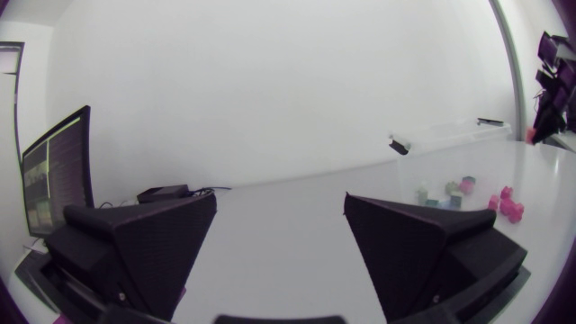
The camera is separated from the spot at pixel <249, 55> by 29.1 inches.
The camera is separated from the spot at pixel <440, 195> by 12.6 inches.
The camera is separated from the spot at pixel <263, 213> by 21.8 inches.
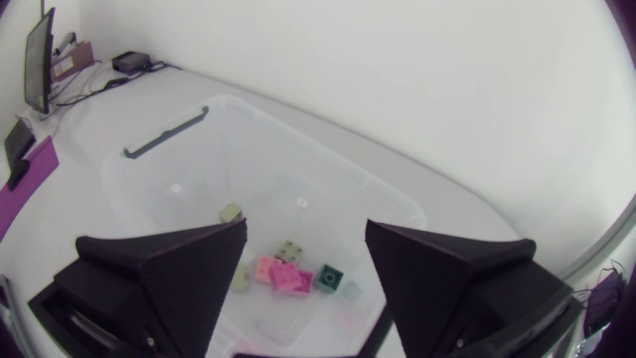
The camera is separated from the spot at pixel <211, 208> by 13.7 inches.
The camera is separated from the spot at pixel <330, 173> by 9.1 inches.
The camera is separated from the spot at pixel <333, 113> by 22.7 inches.
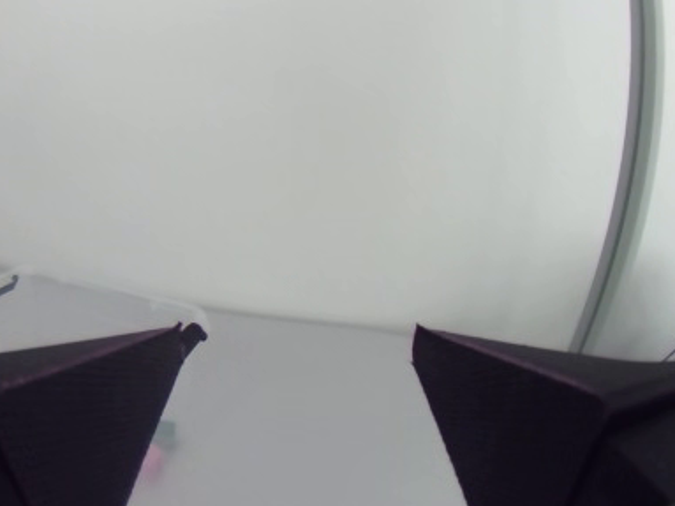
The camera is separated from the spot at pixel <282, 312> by 31.8 inches.
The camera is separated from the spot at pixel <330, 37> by 25.5 inches.
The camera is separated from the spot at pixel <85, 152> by 26.2 inches.
